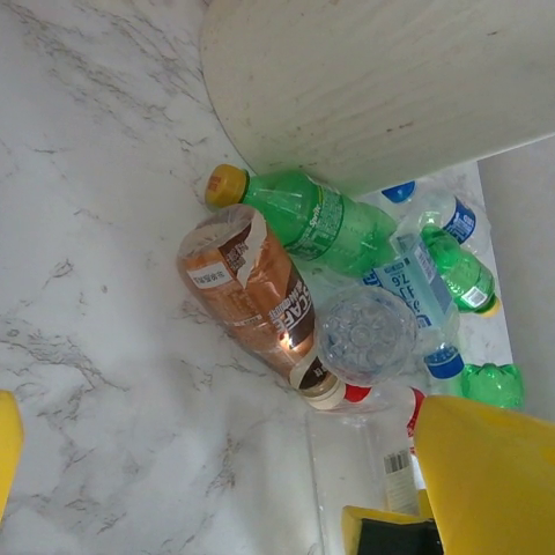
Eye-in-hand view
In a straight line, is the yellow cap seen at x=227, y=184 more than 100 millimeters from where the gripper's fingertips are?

yes

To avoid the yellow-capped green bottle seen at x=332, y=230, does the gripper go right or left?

left

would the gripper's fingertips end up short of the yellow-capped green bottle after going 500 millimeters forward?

no

